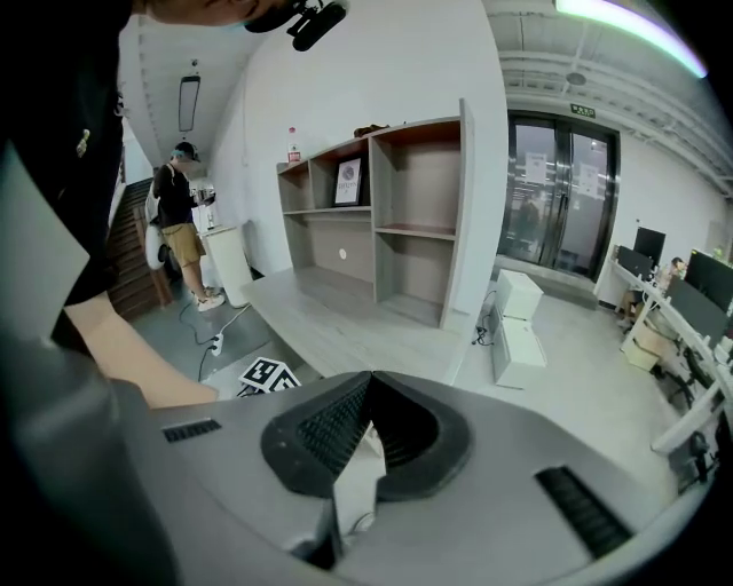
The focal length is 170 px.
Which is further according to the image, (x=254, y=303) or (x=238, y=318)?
(x=238, y=318)

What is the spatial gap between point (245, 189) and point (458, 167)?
2.024 metres

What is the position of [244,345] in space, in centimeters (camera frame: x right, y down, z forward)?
(-89.3, 40.6, 104.5)

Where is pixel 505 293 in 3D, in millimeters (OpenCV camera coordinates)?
(1138, 44, 1235)

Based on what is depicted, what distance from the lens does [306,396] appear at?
0.075 m

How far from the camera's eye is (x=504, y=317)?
3.985ft

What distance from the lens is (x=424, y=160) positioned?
1.491ft

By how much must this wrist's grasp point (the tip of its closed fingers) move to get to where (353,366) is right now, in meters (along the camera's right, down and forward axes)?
(-0.034, 0.140, 0.296)

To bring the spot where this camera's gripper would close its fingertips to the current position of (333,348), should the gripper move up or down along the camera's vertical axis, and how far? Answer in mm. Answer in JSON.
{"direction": "down", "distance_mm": 113}

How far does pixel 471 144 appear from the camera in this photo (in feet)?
1.025

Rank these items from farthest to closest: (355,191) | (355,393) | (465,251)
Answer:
(355,191), (465,251), (355,393)

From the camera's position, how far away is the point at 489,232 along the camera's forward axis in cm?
42.9

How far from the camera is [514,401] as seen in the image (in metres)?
0.849

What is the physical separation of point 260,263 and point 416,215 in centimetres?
198.2

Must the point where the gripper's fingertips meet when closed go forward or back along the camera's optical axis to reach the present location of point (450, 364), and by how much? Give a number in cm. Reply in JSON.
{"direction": "forward", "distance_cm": 28.1}

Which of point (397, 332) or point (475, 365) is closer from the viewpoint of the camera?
point (397, 332)

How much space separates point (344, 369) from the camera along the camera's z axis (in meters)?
0.397

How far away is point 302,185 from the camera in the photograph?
2.770 ft

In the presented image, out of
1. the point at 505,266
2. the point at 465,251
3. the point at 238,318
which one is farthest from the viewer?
the point at 505,266

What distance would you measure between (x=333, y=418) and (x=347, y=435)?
22mm

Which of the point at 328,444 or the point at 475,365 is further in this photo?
the point at 475,365

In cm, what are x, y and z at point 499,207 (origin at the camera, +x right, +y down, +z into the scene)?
(35.7, -22.1, 38.4)

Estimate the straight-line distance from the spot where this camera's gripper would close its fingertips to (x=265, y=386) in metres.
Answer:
0.236

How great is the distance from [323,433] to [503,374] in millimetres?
1355

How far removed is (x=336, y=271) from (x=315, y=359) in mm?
605

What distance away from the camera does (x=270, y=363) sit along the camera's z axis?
0.935 feet

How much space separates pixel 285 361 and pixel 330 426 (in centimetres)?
131.8
